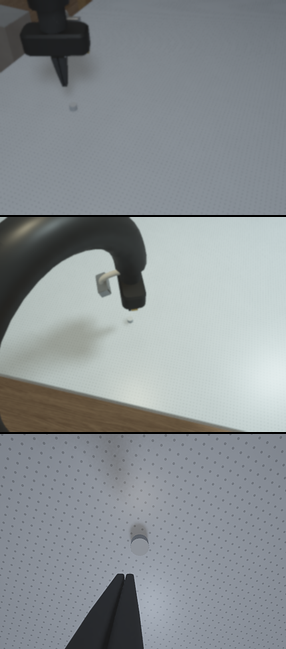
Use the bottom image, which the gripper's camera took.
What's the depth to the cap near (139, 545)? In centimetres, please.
16.7 centimetres
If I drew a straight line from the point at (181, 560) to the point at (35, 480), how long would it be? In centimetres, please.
16.2 centimetres
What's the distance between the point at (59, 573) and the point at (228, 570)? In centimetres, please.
18.5 centimetres
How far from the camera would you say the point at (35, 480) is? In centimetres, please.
16.0 centimetres
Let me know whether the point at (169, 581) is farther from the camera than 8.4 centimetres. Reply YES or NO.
YES
